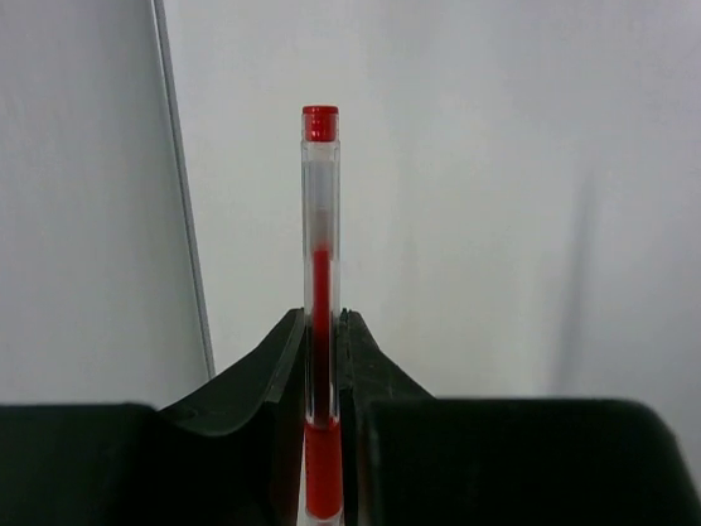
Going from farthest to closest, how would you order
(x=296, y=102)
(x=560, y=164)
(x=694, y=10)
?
1. (x=296, y=102)
2. (x=560, y=164)
3. (x=694, y=10)

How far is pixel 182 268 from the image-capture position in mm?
617

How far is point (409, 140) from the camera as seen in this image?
32.9cm

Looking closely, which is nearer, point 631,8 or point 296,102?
point 631,8

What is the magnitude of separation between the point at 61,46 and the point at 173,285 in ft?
0.938

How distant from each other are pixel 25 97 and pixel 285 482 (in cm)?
51.1

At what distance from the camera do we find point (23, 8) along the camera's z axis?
44.5 cm

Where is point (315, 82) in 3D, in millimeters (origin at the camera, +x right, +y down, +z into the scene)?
(-26, -134, 366)

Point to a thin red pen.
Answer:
(320, 275)

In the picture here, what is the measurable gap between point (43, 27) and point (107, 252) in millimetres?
230

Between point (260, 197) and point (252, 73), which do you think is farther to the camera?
point (260, 197)

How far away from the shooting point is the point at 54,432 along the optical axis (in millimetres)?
32

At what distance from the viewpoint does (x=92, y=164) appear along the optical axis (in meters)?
0.517

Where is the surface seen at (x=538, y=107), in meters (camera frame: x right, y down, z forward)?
(0.103, -0.085, 0.271)

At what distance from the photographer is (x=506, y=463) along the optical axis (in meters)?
0.031

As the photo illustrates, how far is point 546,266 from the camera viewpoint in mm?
293

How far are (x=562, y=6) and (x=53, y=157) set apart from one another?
0.472 meters

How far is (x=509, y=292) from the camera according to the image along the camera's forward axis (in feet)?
1.025
